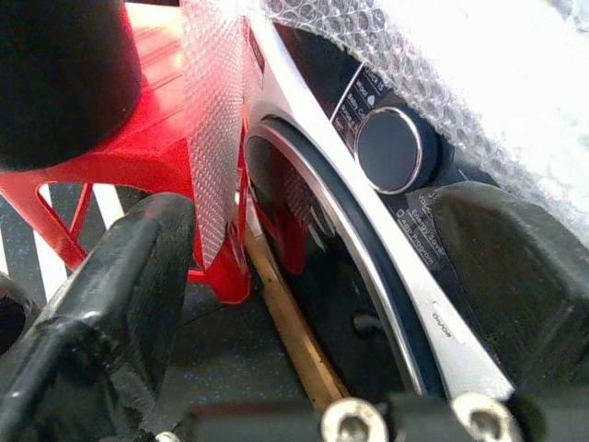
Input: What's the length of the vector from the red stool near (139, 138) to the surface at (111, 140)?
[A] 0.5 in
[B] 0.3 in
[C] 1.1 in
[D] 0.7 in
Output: C
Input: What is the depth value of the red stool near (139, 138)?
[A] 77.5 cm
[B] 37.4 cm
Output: B
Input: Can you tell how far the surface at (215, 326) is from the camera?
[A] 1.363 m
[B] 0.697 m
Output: B
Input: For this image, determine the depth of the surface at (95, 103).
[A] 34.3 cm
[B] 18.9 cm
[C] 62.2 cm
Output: A
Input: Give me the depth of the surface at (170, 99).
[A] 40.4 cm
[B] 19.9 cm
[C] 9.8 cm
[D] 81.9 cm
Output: A
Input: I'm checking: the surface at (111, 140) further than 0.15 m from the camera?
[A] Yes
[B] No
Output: A
